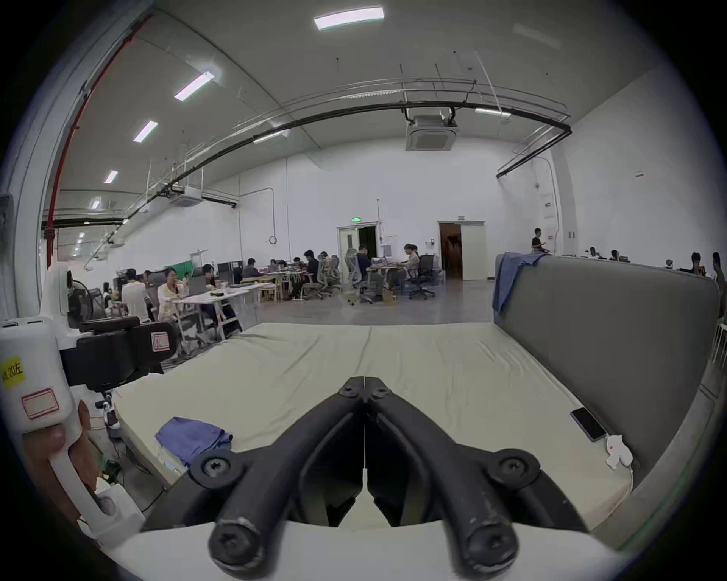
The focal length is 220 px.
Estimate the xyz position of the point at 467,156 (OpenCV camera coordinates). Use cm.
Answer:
(375.2, -482.9, 617.5)

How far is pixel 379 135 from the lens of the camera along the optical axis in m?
6.343

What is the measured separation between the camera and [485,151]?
5960mm

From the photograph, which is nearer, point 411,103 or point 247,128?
point 411,103

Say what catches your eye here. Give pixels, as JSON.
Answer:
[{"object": "crumpled blue shirt", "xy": [192, 434]}]

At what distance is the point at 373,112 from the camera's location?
16.021 feet

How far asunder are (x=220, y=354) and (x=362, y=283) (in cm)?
353.6

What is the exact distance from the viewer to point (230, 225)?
8.232m

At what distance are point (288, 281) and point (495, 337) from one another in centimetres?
545.0

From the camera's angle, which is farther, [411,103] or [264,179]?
[264,179]

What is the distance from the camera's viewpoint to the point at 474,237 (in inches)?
264.61

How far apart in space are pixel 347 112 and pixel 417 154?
4.504m

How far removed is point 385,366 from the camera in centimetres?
100.4

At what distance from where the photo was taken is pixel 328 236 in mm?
7599

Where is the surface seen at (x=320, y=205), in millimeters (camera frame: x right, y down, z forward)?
(-1597, -3134, 7466)

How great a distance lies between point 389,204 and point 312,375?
7073 mm

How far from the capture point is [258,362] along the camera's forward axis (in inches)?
42.18

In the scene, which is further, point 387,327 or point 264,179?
point 264,179
